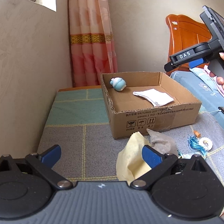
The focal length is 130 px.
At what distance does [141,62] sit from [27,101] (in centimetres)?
124.1

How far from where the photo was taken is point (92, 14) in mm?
641

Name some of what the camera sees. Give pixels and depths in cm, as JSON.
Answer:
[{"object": "table", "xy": [72, 141], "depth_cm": 28.6}, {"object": "yellow cloth", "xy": [130, 160], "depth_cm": 20.3}]

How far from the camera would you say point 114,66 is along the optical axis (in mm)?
1006

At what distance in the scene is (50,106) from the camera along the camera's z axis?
0.41 meters

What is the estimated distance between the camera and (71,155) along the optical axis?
0.833 ft

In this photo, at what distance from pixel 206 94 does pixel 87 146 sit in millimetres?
942

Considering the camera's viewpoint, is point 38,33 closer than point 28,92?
No

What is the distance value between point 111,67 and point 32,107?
0.72 m

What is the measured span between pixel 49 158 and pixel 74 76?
0.82m

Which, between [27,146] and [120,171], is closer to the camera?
[120,171]

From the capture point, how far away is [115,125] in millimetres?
266

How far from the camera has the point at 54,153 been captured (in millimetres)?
112

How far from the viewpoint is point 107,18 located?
2.355ft

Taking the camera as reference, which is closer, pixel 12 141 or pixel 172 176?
pixel 172 176

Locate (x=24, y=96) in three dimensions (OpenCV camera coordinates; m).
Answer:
(-0.199, -0.037, 0.246)

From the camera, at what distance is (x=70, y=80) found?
2.627 ft

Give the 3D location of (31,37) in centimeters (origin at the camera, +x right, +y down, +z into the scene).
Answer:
(-20.9, -20.5, 25.2)
